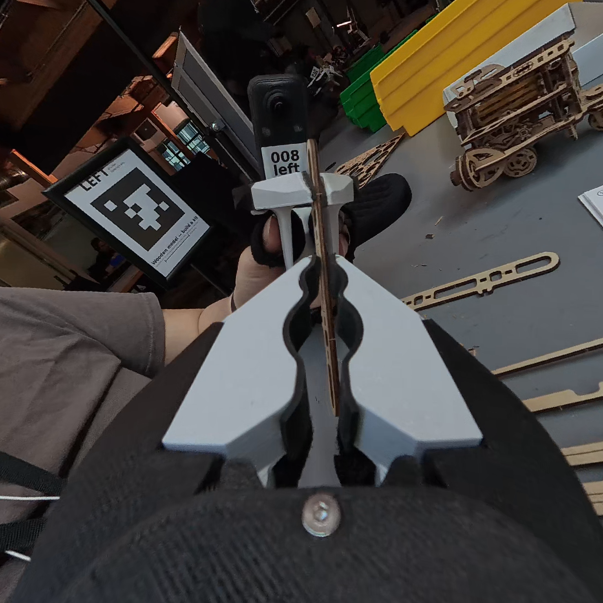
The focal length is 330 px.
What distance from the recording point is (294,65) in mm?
1541

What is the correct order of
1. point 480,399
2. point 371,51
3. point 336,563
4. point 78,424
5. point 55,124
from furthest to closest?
point 55,124 → point 371,51 → point 78,424 → point 480,399 → point 336,563

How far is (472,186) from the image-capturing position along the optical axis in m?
0.259

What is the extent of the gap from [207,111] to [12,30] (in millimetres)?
5255

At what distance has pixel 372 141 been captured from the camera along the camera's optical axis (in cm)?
70.1

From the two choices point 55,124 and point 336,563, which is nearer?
point 336,563

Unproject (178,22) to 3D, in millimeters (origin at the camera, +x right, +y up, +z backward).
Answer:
(-1617, 3758, -4385)

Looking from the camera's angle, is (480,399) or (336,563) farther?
(480,399)

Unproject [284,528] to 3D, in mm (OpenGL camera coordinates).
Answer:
(-2, -33, -51)

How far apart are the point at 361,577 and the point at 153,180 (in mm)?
953

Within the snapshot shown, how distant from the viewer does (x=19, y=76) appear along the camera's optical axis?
4.453 metres

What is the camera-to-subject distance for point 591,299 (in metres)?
0.161

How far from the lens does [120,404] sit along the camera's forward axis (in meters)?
0.339

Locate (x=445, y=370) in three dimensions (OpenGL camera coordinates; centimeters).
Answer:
(3.5, -1.7, -7.8)

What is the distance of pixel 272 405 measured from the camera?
0.239 feet

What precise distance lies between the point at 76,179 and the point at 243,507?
2.897ft

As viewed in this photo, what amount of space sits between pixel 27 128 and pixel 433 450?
6.830 m

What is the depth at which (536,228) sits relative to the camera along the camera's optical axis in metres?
0.217

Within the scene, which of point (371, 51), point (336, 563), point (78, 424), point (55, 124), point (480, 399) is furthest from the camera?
point (55, 124)

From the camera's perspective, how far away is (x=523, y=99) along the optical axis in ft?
0.777

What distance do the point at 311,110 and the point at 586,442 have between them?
146.5 centimetres

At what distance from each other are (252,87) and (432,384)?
0.258 meters

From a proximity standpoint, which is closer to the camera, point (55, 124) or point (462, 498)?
point (462, 498)
